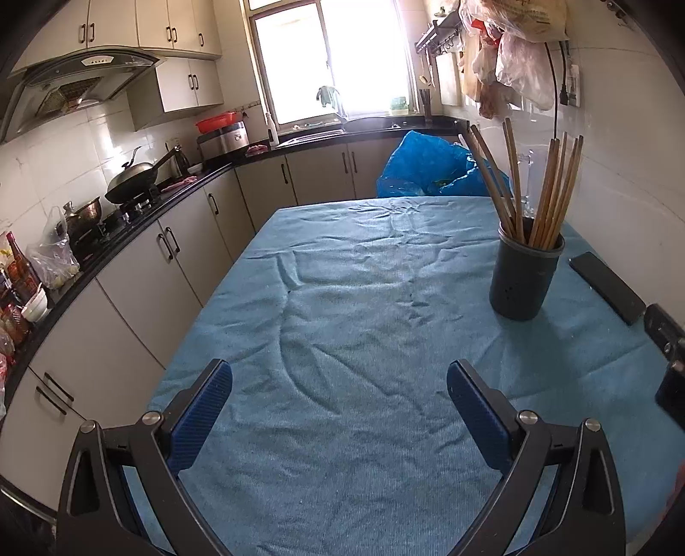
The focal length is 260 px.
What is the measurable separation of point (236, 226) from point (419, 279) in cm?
144.8

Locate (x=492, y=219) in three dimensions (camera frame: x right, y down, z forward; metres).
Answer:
(0.309, -0.136, 0.460)

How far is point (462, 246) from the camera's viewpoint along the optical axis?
0.40 metres

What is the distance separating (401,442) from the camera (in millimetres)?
188

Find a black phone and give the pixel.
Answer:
[608,287]

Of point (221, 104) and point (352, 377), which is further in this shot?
point (221, 104)

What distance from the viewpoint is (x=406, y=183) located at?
77.2 centimetres

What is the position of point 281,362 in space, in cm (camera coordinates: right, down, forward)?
(-6.5, 8.3, 27.6)

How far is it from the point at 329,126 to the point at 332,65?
544 mm

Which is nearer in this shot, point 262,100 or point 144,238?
point 144,238

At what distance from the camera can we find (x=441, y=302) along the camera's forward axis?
311mm

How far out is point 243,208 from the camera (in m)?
1.61

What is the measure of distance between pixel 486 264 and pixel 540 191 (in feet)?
0.83

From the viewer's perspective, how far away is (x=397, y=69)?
144.6 centimetres

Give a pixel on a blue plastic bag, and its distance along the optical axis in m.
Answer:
(428, 167), 0.772 m

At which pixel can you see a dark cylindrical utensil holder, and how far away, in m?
(525, 276), 0.229 m

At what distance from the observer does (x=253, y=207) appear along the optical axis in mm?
1642

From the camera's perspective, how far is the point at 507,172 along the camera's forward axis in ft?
2.82

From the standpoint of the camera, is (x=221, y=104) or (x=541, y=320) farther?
(x=221, y=104)

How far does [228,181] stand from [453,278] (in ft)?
4.92
